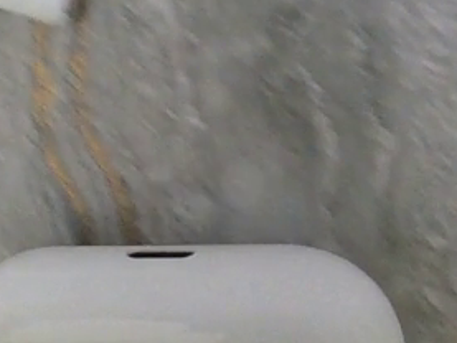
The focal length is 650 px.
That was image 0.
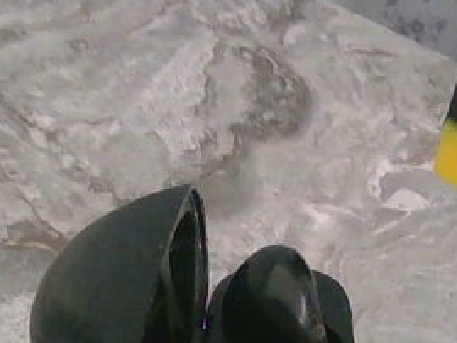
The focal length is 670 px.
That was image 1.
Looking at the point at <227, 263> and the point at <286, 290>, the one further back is the point at <227, 263>.
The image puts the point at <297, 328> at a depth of 8.2 cm.
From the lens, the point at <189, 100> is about 43.7 cm away.
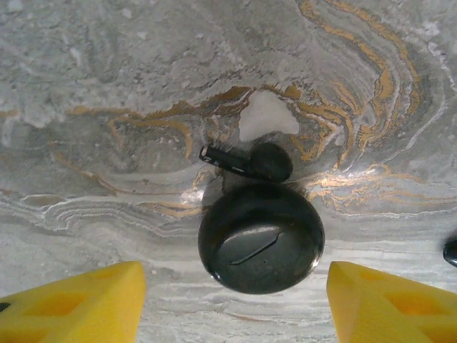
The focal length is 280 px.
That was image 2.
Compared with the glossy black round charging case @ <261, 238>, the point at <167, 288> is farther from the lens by 4.0 cm.
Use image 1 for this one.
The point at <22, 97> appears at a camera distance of 39.6 cm.
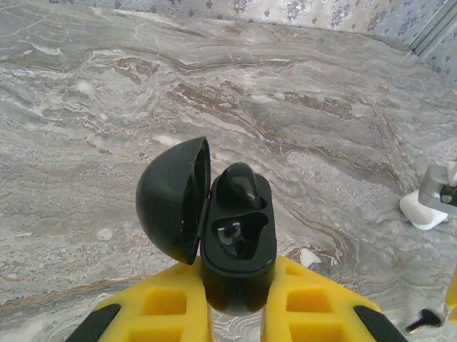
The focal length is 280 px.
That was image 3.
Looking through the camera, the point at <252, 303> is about 7.3 cm away.
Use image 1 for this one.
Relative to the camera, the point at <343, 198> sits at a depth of 40.0 cm.
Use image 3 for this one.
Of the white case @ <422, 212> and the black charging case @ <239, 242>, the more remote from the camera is the white case.
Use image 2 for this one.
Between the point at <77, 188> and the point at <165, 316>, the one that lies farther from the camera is the point at <165, 316>.
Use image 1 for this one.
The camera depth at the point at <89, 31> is 47.1 cm.
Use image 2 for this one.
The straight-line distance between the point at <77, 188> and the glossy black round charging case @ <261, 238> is 7.4 cm.
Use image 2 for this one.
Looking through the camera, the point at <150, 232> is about 12.2 cm away.
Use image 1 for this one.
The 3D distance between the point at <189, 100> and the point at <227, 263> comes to 13.9 cm.
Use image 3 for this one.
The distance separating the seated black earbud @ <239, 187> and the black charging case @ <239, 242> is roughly 1.6 cm.
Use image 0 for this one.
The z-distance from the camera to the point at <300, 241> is 9.6 cm.
